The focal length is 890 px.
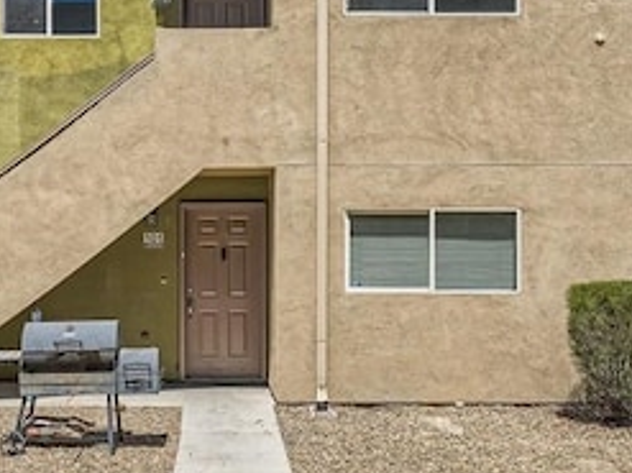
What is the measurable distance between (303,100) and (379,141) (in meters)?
1.06

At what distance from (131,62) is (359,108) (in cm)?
346

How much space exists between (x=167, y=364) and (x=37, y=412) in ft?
7.21

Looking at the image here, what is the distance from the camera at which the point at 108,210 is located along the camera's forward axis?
33.8 feet

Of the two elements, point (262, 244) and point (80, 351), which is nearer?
point (80, 351)

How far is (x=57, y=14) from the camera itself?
11911 mm

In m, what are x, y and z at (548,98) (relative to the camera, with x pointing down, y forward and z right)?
(-1.70, 10.95, 2.79)

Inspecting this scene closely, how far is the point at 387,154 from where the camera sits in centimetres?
1082

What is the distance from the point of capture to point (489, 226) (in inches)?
437

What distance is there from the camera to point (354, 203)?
426 inches

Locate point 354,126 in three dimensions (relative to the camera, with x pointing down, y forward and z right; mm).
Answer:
(-1345, 10736, 448)

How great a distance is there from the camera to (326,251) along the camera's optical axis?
1077 cm

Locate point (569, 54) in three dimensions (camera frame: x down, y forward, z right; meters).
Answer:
(-2.22, 10.90, 3.04)

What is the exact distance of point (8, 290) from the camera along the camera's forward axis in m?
10.3

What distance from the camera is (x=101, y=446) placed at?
939 centimetres

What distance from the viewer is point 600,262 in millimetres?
11195

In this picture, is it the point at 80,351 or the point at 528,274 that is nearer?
the point at 80,351

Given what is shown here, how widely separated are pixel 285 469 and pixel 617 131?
5.72 m

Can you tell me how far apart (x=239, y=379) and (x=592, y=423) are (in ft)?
14.9

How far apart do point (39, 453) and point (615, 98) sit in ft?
25.4
